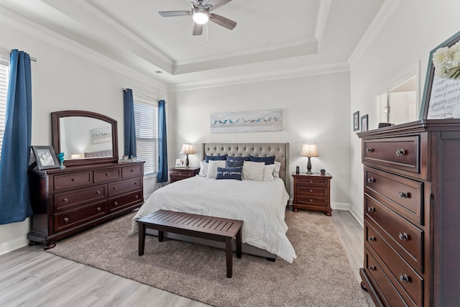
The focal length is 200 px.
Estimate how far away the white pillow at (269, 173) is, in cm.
379.0
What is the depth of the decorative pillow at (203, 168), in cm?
434.8
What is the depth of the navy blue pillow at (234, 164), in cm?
403.9
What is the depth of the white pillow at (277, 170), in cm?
406.2
